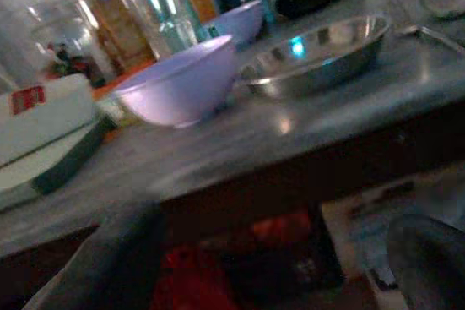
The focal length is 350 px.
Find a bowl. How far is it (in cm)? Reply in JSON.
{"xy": [181, 89], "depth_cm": 32.8}
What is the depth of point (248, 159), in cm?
27.1
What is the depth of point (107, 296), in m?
0.066
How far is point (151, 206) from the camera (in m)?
0.095
